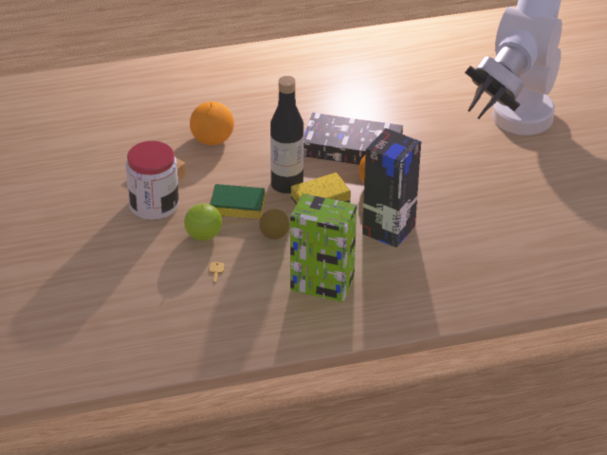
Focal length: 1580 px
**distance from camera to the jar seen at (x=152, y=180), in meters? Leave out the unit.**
2.76

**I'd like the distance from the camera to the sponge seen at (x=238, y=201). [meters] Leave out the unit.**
2.83

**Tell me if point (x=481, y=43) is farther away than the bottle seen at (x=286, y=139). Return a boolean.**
True

